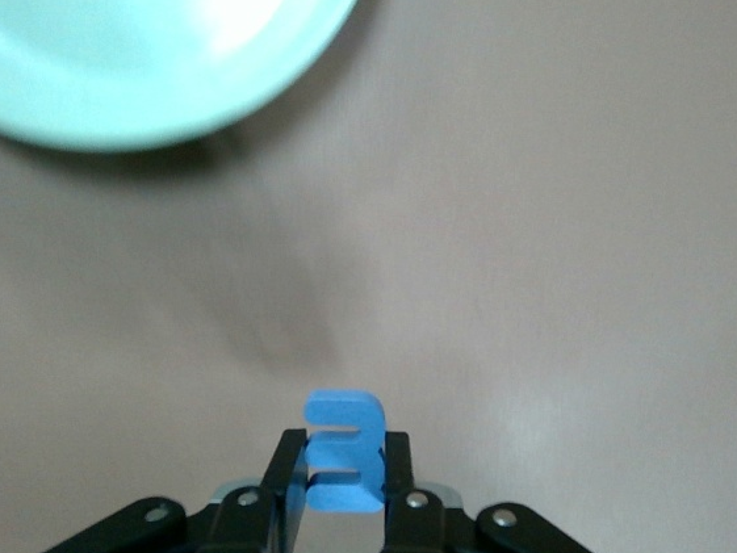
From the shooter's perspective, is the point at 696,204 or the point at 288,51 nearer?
the point at 288,51

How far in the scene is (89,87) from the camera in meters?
0.191

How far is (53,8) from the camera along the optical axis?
0.191 meters

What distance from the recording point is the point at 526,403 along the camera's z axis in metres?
0.221

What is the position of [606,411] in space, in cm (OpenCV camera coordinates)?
(10.7, 6.1, 22.4)

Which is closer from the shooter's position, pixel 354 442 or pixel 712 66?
pixel 354 442

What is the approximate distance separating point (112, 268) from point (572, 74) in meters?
0.204

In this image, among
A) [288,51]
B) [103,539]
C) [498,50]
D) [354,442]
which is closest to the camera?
[103,539]

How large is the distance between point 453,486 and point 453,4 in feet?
0.667

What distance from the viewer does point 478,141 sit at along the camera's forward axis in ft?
0.690

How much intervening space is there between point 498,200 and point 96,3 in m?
0.172

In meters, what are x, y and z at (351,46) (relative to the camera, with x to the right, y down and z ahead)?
(-0.007, -0.091, 0.203)

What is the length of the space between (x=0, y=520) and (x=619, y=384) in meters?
0.270

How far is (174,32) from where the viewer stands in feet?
0.636

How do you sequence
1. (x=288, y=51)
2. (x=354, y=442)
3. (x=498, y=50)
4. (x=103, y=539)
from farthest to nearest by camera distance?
1. (x=498, y=50)
2. (x=288, y=51)
3. (x=354, y=442)
4. (x=103, y=539)

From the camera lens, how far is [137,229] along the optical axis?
0.204 meters

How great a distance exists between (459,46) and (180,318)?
0.519 ft

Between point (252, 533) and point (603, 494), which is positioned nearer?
point (252, 533)

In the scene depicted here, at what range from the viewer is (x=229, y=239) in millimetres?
207

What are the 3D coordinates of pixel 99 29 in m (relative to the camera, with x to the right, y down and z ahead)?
(-0.101, -0.092, 0.192)

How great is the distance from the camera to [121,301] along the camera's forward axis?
0.206 meters

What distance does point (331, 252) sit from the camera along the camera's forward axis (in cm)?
21.0

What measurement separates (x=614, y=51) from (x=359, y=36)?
0.107 m
